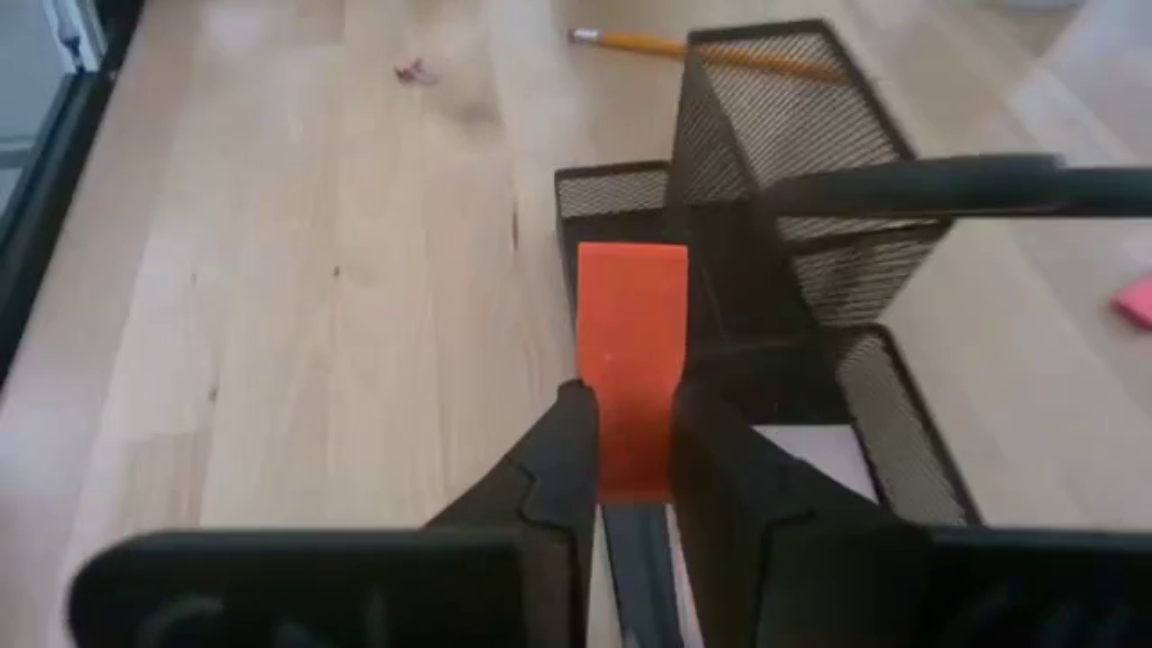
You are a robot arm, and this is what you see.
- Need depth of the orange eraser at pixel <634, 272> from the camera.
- Looks like 10.0cm.
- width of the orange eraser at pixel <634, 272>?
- Approximately 1.7cm.
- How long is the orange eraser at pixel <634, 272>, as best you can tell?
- I make the orange eraser at pixel <634, 272> about 4.4cm.
